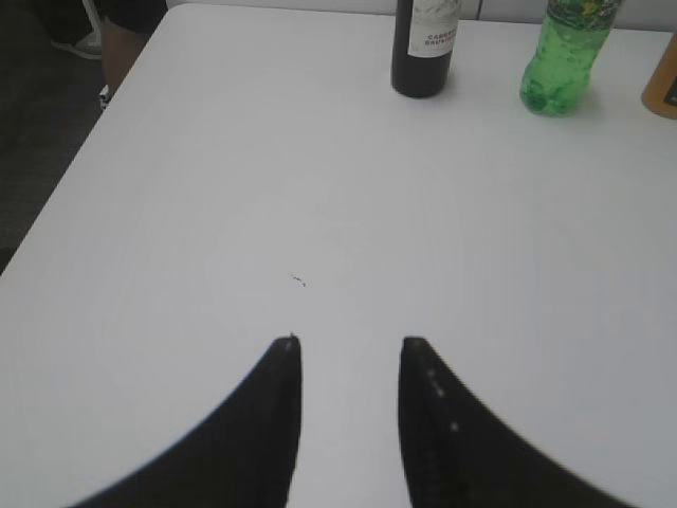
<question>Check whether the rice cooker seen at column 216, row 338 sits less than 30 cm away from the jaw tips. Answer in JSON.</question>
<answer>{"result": null}</answer>
